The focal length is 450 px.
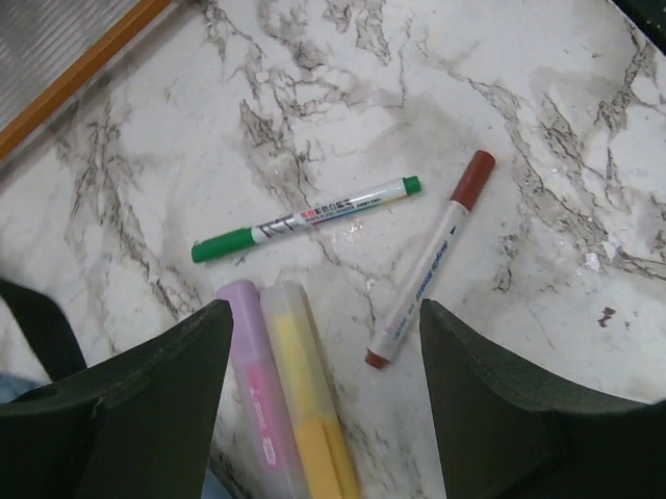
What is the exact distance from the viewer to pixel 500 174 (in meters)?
0.232

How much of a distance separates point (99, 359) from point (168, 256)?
8.1cm

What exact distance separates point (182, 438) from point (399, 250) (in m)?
0.160

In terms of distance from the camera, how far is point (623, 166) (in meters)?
0.212

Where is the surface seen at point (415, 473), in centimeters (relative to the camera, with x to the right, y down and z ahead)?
(4.0, 10.7, 21.1)

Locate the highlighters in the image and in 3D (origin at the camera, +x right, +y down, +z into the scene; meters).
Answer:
(302, 385), at (-0.015, 0.069, 0.227)

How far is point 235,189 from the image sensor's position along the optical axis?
11.41 inches

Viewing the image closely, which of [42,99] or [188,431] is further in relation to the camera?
[42,99]

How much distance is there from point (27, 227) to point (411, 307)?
1.006 feet

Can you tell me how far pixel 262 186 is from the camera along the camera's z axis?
283mm

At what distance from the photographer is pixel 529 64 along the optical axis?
0.791ft

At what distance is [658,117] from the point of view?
212mm

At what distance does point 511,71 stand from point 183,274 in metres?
0.228

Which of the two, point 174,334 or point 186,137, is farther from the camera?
point 186,137

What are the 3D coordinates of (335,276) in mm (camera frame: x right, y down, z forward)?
(2, 15, 251)

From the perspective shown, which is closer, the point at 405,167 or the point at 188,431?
the point at 188,431

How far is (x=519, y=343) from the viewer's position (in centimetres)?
20.9

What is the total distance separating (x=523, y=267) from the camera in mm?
217
